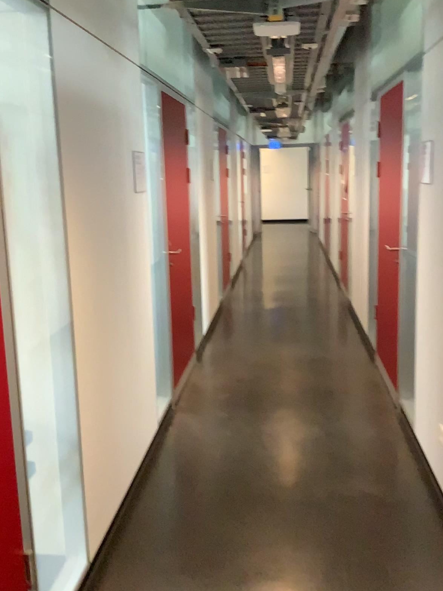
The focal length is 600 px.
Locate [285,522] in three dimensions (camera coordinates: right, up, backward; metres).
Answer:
(0.29, -1.03, -2.80)

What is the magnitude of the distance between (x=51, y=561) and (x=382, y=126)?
3.31 metres

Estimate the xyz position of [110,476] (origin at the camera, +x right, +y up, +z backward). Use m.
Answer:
(-0.50, -0.82, -2.78)

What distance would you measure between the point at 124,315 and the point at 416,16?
2123 millimetres

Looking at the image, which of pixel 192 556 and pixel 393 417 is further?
pixel 393 417

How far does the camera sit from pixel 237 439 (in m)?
3.64

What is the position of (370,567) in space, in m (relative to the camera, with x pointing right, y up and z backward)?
(0.60, -1.09, -2.47)

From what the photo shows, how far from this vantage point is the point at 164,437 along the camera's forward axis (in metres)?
3.72

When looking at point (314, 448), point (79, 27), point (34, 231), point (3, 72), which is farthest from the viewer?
point (314, 448)

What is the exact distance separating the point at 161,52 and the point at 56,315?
2272 mm

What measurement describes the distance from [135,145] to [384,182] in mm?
1787

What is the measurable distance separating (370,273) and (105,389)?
2.70 meters

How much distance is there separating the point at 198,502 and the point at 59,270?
1.45 meters

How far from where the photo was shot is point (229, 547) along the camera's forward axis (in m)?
2.63

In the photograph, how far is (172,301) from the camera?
4179mm

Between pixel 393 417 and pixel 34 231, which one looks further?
pixel 393 417

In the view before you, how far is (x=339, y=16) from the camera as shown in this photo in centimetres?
291

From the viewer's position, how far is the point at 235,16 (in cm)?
287

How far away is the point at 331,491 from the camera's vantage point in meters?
3.05

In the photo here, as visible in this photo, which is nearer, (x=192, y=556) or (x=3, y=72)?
(x=3, y=72)

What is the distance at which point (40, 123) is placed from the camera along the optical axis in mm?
1907

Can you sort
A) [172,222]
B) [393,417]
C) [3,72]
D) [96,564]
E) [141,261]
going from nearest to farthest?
1. [3,72]
2. [96,564]
3. [141,261]
4. [393,417]
5. [172,222]

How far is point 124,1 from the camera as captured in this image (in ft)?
9.51
